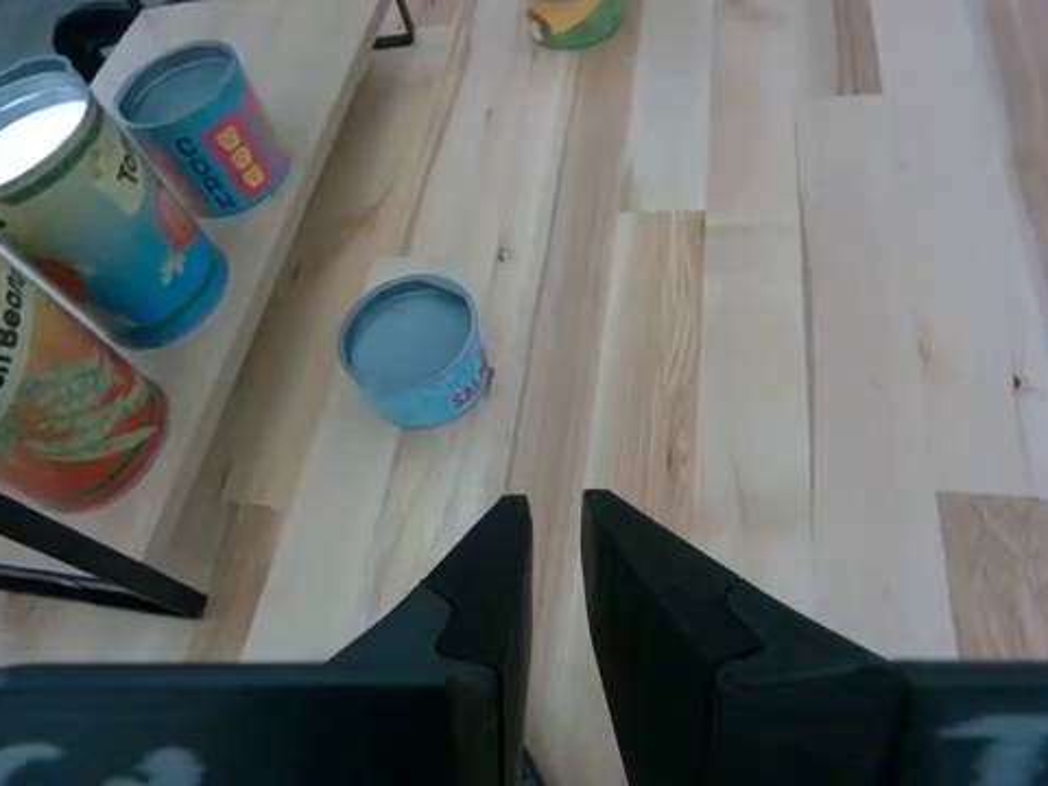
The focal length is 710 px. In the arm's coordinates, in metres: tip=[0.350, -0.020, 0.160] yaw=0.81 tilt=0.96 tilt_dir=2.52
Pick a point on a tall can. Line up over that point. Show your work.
Tall can: at (36, 164)
Spot straight below the gripper: (614, 721)
Error right in the picture ≈ -0.181 m
Error up in the picture ≈ 0.165 m
Picture right, in the arm's axes = (cos(yaw), sin(yaw)) = (cos(0.81), sin(0.81)) = (0.689, 0.724)
Picture up, in the arm's axes = (-sin(yaw), cos(yaw)) = (-0.724, 0.689)
Move = error right * picture right + error up * picture up = -0.181 * (0.689, 0.724) + 0.165 * (-0.724, 0.689) = (-0.244, -0.017) m
New position = tip + move = (0.350, -0.020) + (-0.244, -0.017) = (0.106, -0.037) m
Distance to move = sqrt((-0.244)^2 + (-0.017)^2) = 0.245 m
Lined up before the move (within 0.02 m)? 0.245 >= 0.02, so no
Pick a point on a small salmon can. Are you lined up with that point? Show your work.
Small salmon can: at (191, 112)
Spot straight below the gripper: (614, 721)
Error right in the picture ≈ -0.162 m
Error up in the picture ≈ 0.245 m
Picture right, in the arm's axes = (cos(yaw), sin(yaw)) = (cos(0.81), sin(0.81)) = (0.689, 0.724)
Picture up, in the arm's axes = (-sin(yaw), cos(yaw)) = (-0.724, 0.689)
Move = error right * picture right + error up * picture up = -0.162 * (0.689, 0.724) + 0.245 * (-0.724, 0.689) = (-0.289, 0.052) m
New position = tip + move = (0.350, -0.020) + (-0.289, 0.052) = (0.061, 0.032) m
Distance to move = sqrt((-0.289)^2 + 0.052^2) = 0.294 m
Lined up (within 0.02 m)? 0.294 >= 0.02, so no
